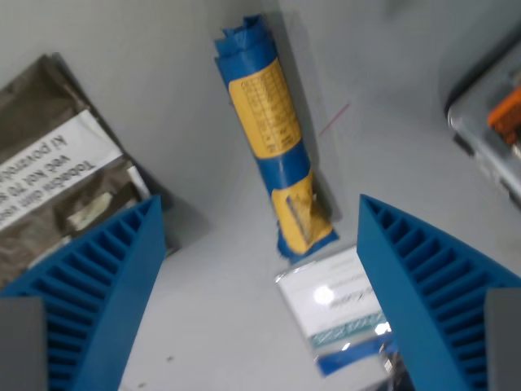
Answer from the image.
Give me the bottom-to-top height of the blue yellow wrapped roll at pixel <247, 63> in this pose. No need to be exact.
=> It stands 33 millimeters high.
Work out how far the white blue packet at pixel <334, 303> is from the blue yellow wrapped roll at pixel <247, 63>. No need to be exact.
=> The distance is about 193 millimeters.
